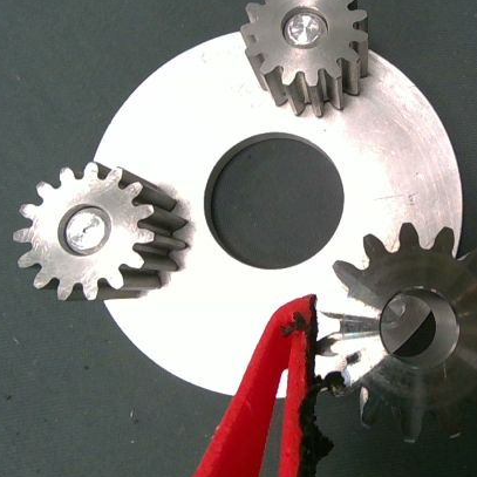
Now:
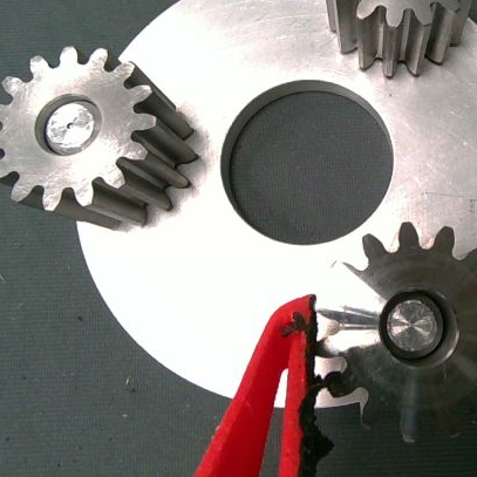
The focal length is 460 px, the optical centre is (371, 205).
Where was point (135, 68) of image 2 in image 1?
[122, 170]
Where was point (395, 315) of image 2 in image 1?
moved
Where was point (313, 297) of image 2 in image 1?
on the gripper
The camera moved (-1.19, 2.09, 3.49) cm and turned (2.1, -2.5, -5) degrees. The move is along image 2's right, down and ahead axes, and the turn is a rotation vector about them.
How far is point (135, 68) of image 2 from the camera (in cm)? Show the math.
In image 1: (122, 170)
Lens distortion: small
Without the rotation = (122, 170) rotated by (-2.1, 2.5, 5) degrees = (151, 167)
Shift in y = 167 - 68 = 99 px
Pixels from centre = 167 - 205 = -38 px
Depth = (focal length * move down - pixels from centre * move ahead) / shift = (460 * 2.09 - (-38) * 3.49) / 99 = (961.4 - (-132.62)) / 99 = 1094.02 / 99 = 11.1 cm
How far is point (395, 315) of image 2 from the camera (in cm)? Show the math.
In image 1: it moved, so can't triangulate
Depth ≈ 8.5 cm
